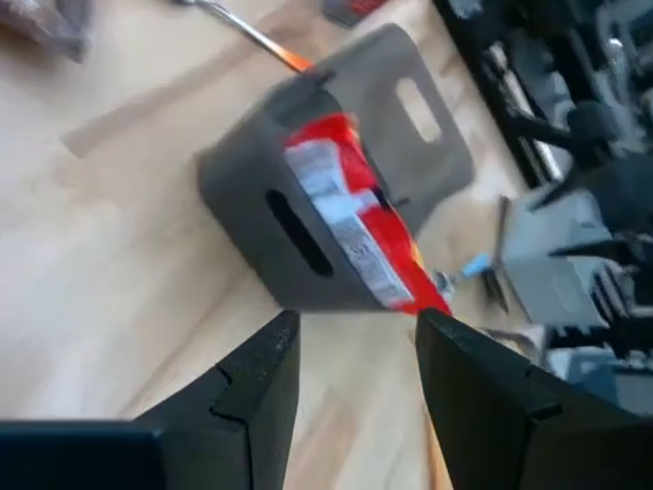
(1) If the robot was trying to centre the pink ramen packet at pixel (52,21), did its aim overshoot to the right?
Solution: yes
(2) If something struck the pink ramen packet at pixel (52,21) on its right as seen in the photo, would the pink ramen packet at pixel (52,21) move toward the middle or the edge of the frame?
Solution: the edge
